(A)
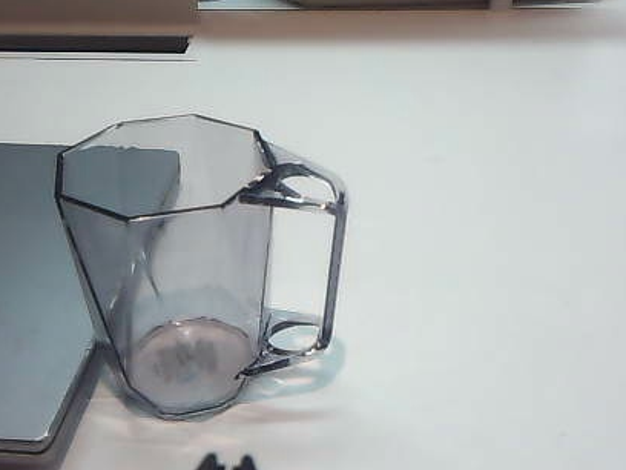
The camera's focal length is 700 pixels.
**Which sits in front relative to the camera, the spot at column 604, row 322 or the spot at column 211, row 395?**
the spot at column 211, row 395

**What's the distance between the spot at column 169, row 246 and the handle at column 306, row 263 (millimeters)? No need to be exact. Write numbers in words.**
one hundred fifty millimetres

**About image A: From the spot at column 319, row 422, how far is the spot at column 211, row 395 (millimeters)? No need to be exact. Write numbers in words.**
forty-five millimetres

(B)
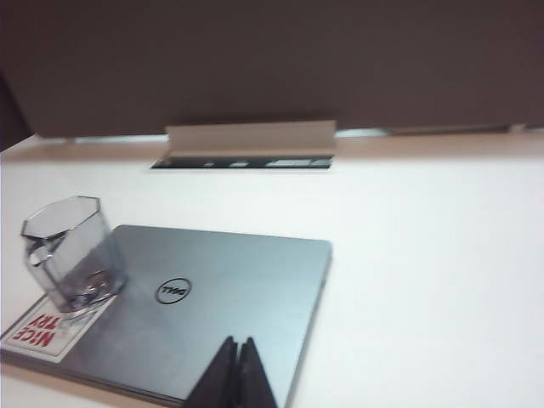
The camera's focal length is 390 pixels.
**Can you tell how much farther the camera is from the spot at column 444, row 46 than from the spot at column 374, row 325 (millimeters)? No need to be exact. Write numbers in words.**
two hundred fifty-one millimetres

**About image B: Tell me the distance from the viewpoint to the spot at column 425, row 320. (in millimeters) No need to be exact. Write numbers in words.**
three hundred eighty-two millimetres

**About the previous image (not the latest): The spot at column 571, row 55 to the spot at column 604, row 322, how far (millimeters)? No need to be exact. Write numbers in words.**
three hundred seventy-two millimetres

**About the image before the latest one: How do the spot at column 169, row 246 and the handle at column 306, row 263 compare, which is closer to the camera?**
the spot at column 169, row 246

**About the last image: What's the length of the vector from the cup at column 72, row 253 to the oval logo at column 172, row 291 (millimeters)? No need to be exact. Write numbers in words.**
one hundred eleven millimetres

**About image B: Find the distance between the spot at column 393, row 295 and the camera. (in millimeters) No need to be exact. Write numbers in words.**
four hundred sixteen millimetres

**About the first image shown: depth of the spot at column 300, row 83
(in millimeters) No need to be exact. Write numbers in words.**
five hundred eighty-three millimetres

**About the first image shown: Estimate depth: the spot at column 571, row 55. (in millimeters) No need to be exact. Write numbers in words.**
six hundred thirty-five millimetres

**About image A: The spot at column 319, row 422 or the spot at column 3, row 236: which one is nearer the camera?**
the spot at column 319, row 422

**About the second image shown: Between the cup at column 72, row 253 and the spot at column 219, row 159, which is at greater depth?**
the spot at column 219, row 159

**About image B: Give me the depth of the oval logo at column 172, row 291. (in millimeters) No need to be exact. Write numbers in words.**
four hundred thirty-nine millimetres

